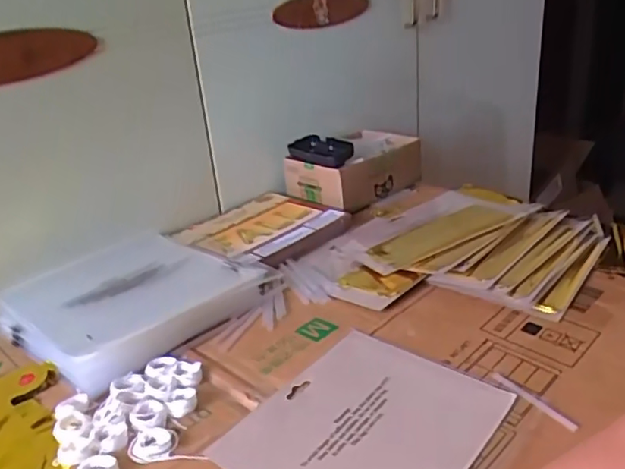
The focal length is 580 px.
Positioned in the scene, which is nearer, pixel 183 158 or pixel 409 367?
pixel 409 367

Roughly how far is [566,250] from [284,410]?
1.318ft

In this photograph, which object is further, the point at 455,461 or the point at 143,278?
the point at 143,278

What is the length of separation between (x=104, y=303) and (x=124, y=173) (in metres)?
0.197

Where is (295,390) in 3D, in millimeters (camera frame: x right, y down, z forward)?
(-15, 134, 501)

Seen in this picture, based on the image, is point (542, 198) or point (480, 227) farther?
point (542, 198)

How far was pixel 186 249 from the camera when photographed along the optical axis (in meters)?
0.743

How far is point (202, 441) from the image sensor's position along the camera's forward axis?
0.456 m

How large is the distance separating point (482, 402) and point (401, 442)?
0.081 m

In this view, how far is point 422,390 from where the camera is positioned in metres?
0.494

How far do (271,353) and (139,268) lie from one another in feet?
0.783

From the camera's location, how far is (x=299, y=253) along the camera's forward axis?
29.25 inches

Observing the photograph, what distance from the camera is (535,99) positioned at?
2.401 metres

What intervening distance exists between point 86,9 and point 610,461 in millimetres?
814

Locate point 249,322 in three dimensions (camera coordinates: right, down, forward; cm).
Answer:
(-6.7, 9.3, 61.6)

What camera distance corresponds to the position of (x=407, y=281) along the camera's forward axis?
64.5 centimetres

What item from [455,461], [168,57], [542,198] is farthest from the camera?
[542,198]

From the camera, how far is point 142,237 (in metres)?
0.764

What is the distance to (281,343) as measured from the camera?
576 mm

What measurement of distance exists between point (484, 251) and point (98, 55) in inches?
19.28

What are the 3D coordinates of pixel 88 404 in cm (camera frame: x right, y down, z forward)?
(-19.2, 14.5, 50.1)

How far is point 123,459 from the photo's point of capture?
44.4 centimetres

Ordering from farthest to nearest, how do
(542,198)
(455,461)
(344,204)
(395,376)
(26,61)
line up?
(542,198) → (344,204) → (26,61) → (395,376) → (455,461)
